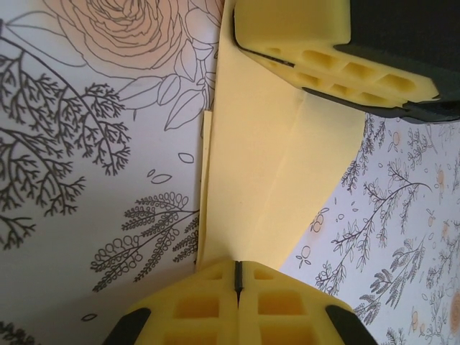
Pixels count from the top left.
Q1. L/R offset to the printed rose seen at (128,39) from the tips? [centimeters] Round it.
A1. left by 3 cm

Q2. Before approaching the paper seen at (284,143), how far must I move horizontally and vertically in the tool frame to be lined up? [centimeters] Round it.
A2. right by 2 cm / up by 3 cm

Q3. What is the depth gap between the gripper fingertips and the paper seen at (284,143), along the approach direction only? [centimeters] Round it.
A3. 4 cm

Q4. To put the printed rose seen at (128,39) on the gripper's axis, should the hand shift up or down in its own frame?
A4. up

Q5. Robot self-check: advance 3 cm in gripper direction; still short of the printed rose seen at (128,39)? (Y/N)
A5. N

